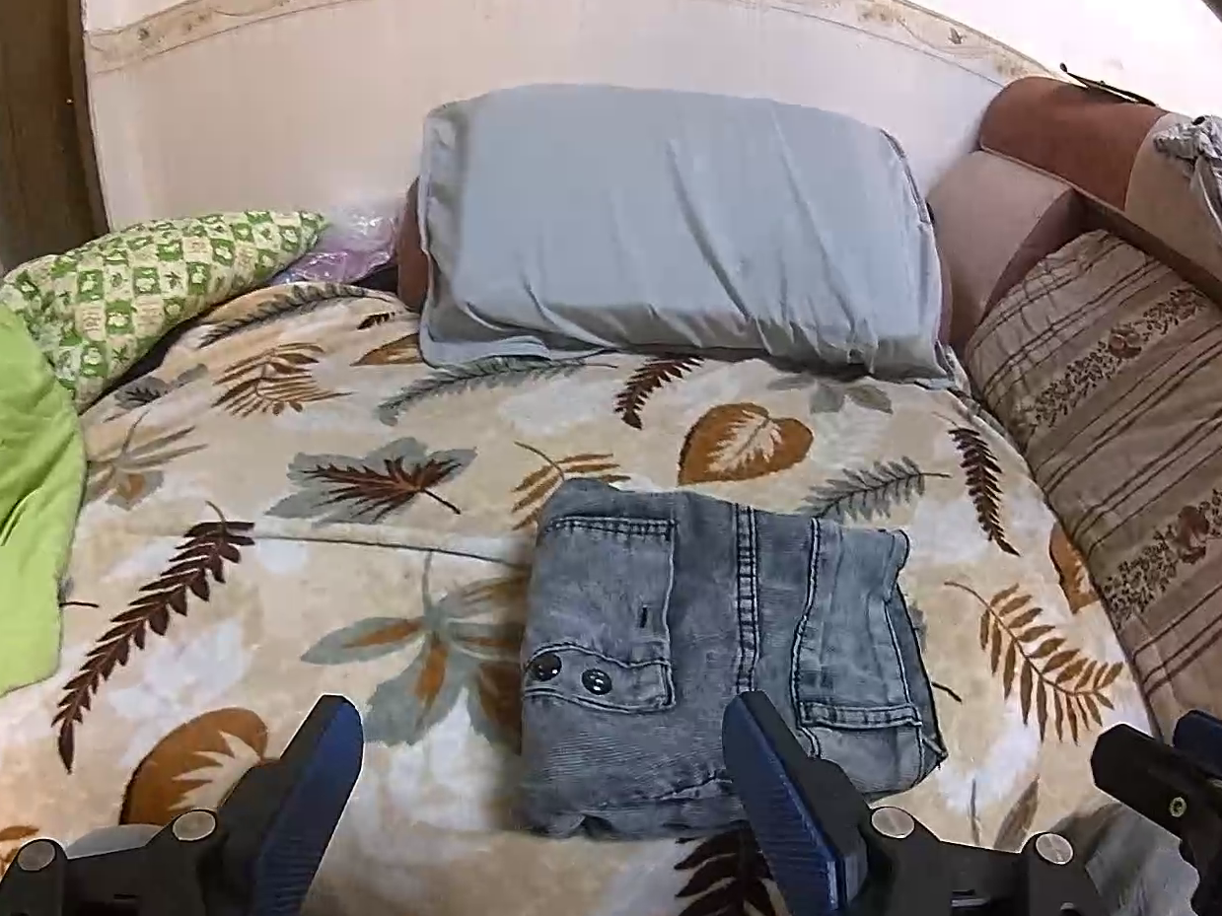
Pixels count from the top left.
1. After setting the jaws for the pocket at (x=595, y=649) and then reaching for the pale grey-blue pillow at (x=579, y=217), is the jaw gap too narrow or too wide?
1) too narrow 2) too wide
1
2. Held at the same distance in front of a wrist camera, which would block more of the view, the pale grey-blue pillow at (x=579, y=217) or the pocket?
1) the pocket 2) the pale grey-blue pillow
2
